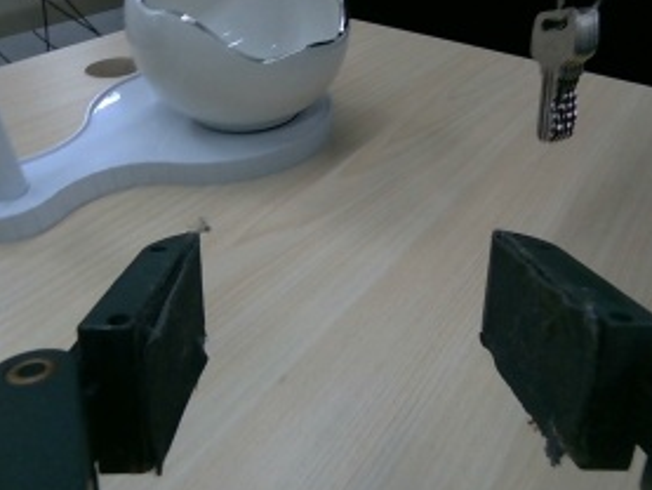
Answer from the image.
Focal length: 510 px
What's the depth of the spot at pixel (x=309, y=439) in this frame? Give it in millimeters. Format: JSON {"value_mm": 181}
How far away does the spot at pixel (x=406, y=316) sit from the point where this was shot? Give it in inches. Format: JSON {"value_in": 8.9}
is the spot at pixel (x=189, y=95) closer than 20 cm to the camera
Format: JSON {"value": false}
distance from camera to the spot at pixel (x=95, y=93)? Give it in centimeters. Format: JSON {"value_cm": 39.2}
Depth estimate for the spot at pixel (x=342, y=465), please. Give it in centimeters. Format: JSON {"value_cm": 17.4}
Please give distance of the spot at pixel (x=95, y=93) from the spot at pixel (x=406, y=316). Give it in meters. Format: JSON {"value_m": 0.312}
